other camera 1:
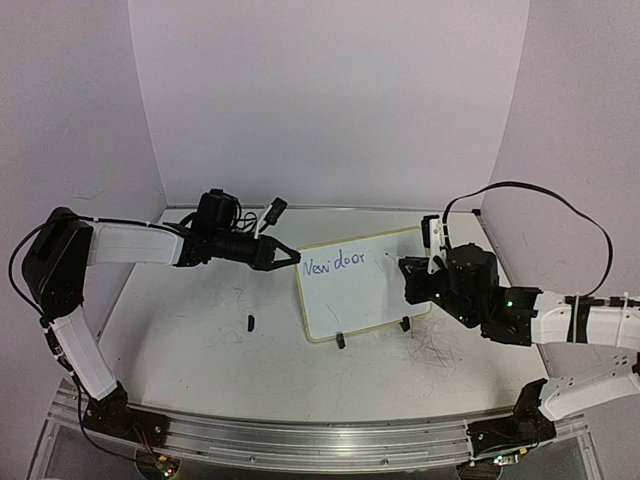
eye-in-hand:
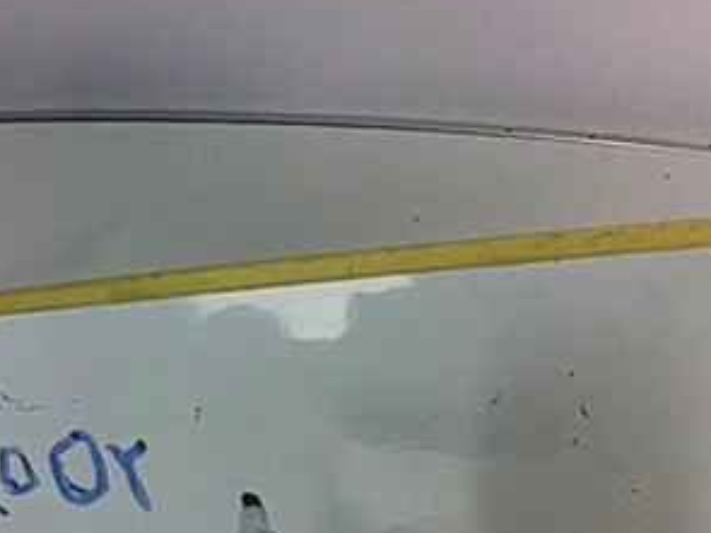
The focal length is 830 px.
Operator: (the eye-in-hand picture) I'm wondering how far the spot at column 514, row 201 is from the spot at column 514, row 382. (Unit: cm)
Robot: Roughly 35.3 centimeters.
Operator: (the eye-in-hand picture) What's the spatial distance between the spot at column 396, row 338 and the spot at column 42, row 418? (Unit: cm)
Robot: roughly 8.9 centimeters
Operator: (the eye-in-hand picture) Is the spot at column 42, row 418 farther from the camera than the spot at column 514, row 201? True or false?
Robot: False
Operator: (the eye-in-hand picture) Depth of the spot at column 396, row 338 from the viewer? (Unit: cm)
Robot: Approximately 18.0 centimeters.
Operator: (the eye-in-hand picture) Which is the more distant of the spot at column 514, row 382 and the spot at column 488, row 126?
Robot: It's the spot at column 488, row 126.
